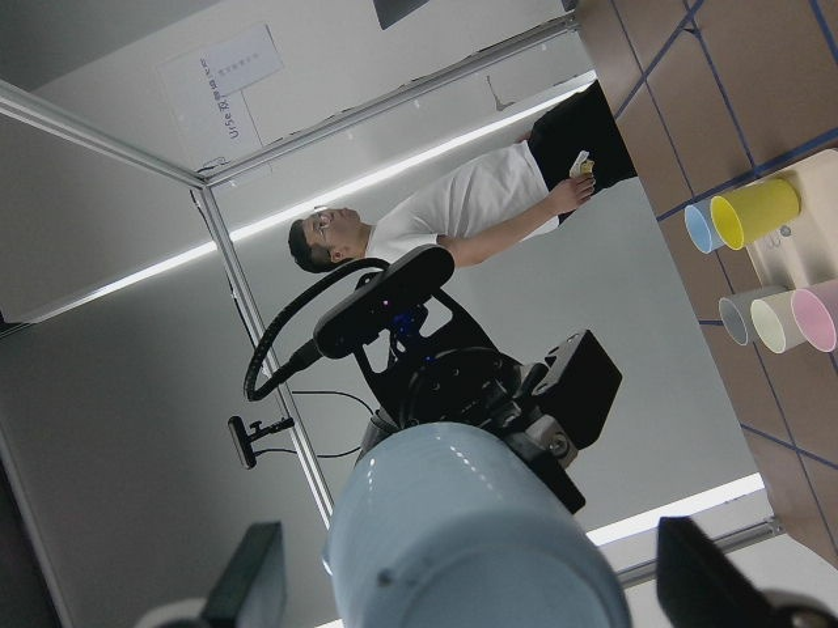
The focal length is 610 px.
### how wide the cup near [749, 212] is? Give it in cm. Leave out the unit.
6.3

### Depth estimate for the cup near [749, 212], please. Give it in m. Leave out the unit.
0.765

